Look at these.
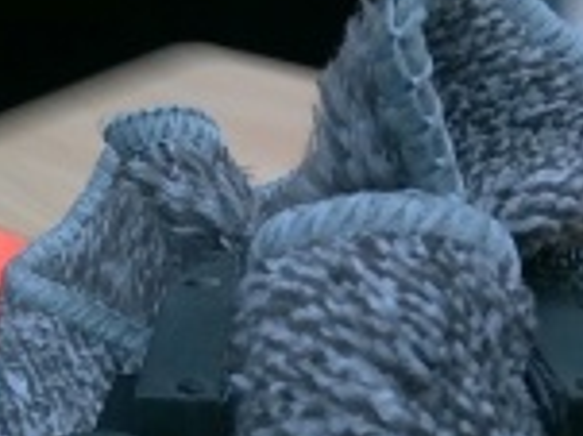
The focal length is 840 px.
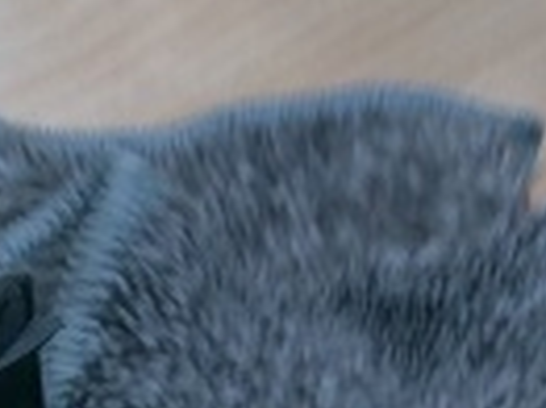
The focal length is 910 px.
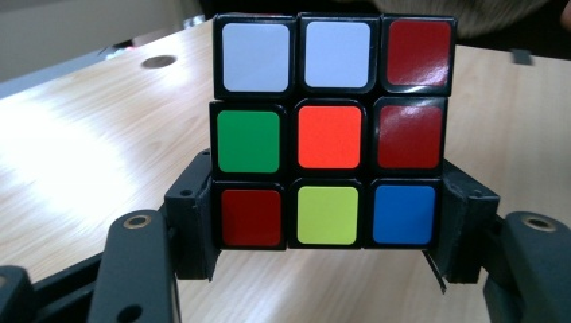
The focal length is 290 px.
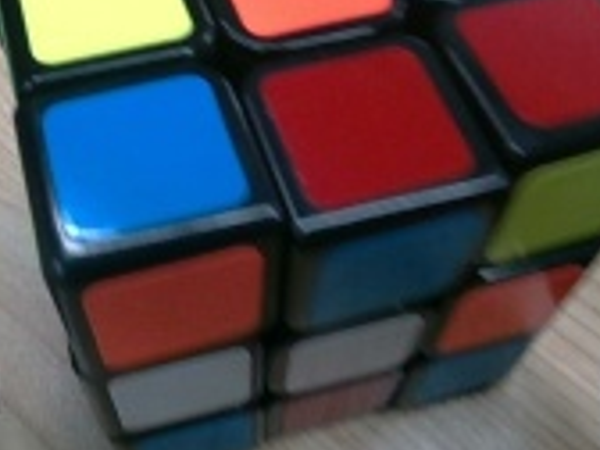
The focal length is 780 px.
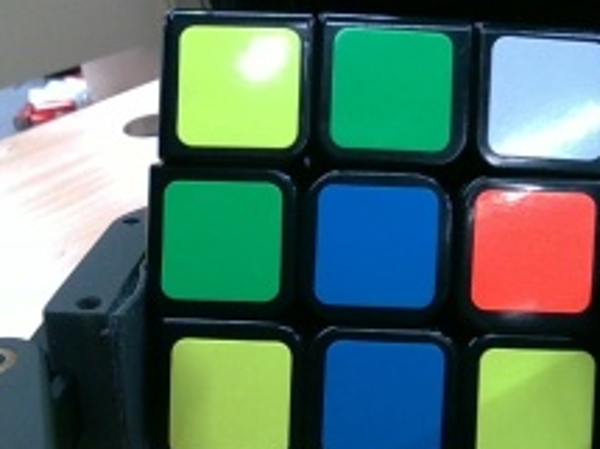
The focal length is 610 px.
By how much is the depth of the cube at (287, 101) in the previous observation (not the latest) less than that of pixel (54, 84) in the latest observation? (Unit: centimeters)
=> 224.4
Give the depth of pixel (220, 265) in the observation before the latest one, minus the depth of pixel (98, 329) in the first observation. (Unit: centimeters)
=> -4.7
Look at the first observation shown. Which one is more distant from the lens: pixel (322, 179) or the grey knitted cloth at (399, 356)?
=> pixel (322, 179)
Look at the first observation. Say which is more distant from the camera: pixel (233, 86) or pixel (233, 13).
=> pixel (233, 13)
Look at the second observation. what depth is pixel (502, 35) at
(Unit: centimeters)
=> 21.6
